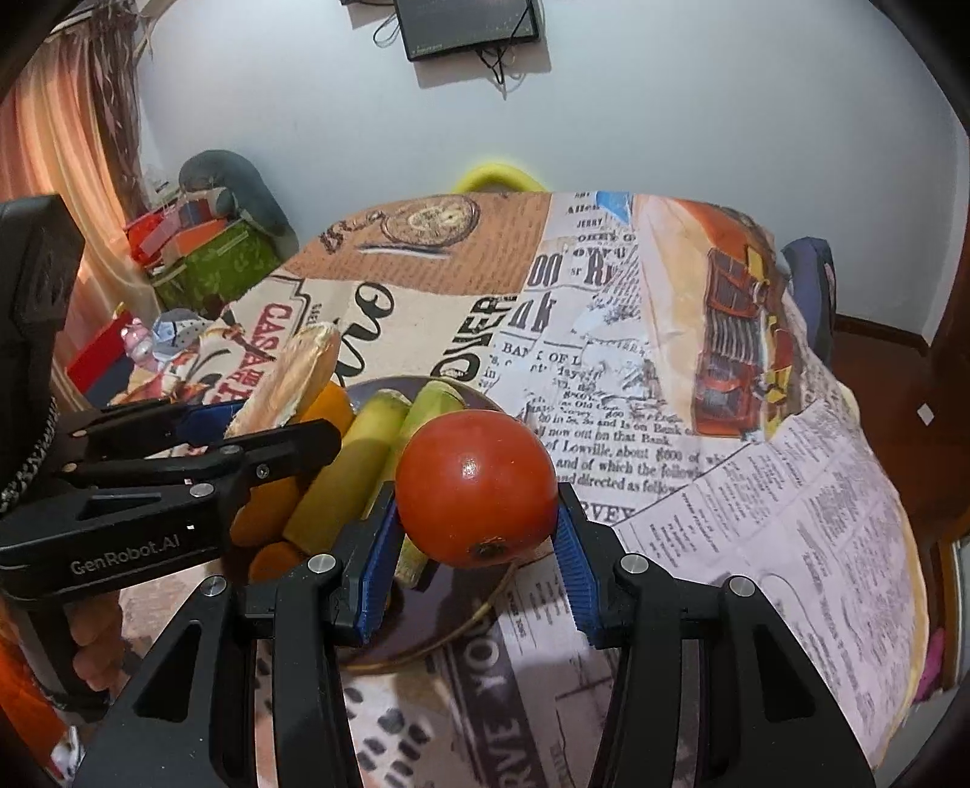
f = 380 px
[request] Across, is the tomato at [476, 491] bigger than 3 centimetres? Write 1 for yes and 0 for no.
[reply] 1
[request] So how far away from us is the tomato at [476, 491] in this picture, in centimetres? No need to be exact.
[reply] ~10 centimetres.
